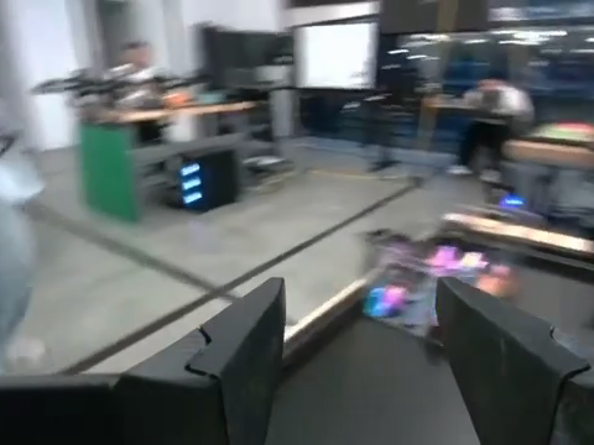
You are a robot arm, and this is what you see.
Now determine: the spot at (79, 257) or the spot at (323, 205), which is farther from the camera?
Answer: spot at (323, 205)
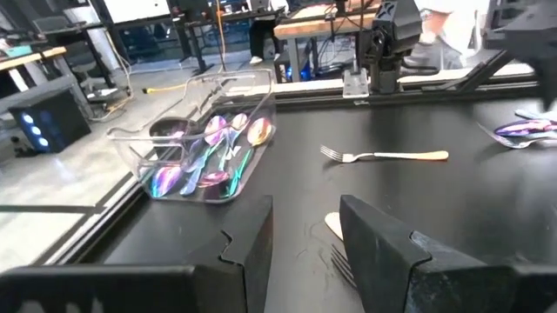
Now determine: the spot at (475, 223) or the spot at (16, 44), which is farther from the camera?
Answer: spot at (16, 44)
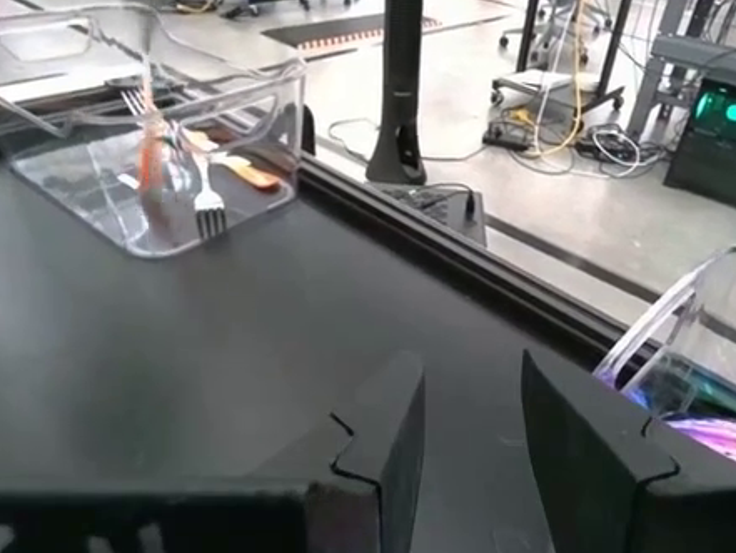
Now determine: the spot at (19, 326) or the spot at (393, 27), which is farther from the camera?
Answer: spot at (393, 27)
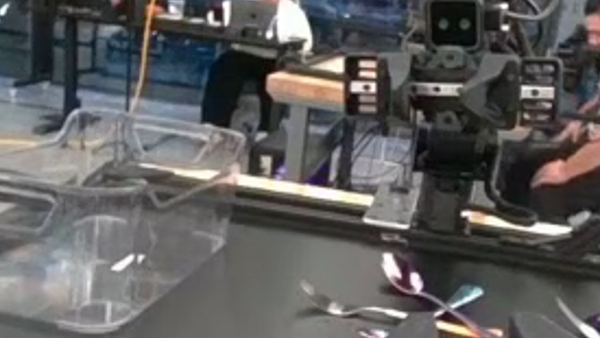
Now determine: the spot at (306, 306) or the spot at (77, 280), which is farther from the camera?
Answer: spot at (306, 306)
